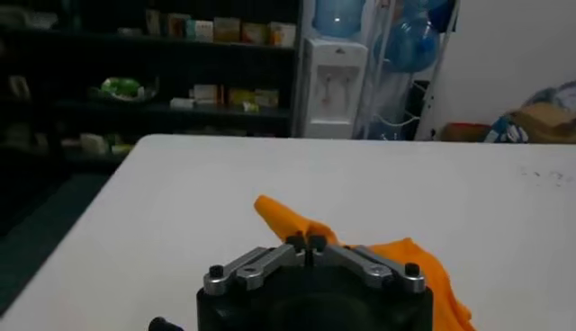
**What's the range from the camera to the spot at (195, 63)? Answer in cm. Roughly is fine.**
180cm

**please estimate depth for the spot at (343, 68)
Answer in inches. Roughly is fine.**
61in

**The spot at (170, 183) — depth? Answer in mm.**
507mm

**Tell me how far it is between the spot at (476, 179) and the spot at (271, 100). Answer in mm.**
1403mm

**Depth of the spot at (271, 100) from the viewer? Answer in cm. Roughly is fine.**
183cm

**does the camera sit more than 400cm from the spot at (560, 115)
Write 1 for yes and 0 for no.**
0

